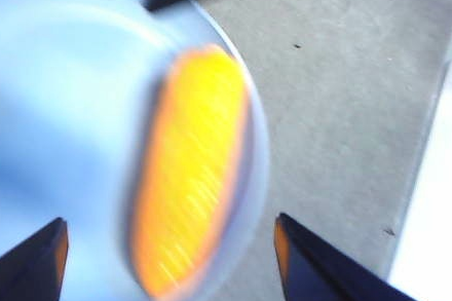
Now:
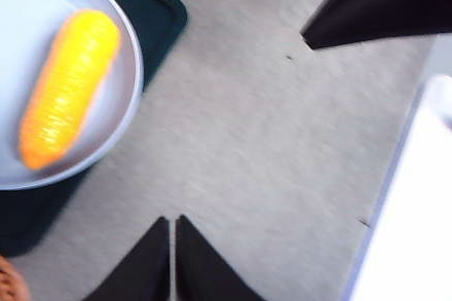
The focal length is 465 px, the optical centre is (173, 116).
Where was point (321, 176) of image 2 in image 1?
[339, 182]
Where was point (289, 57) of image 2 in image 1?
[296, 45]
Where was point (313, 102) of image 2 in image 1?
[326, 96]
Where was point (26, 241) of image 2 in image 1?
hidden
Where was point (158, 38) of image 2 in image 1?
hidden
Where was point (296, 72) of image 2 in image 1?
[305, 62]
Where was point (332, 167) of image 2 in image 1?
[351, 172]
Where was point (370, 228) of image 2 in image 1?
[396, 237]
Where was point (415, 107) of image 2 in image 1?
[439, 94]
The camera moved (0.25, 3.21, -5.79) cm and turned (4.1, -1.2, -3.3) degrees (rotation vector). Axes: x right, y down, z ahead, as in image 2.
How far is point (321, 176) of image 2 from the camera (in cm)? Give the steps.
Match in image 1: (339, 182)
Lens distortion: small
Corrected for the turn = (339, 182) rotated by (-4.1, 1.2, 3.3) degrees = (347, 227)
Parallax in y = 227 - 176 = 51 px
Pixels from centre = 227 - 116 = 111 px
Depth = (focal length · move down - pixels from centre · move ahead) / parallax = (465 · 3.21 - 111 · (-5.79)) / 51 = (1492.65 - (-642.69)) / 51 = 2135.34 / 51 = 41.9 cm
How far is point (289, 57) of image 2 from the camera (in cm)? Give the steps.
Match in image 1: (296, 45)
Lens distortion: small
Corrected for the turn = (296, 45) rotated by (-4.1, 1.2, 3.3) degrees = (308, 86)
Parallax in y = 86 - 57 = 29 px
Pixels from centre = 86 - 116 = -30 px
Depth = (focal length · move down - pixels from centre · move ahead) / parallax = (465 · 3.21 - (-30) · (-5.79)) / 29 = (1492.65 - 173.7) / 29 = 1318.95 / 29 = 45.5 cm
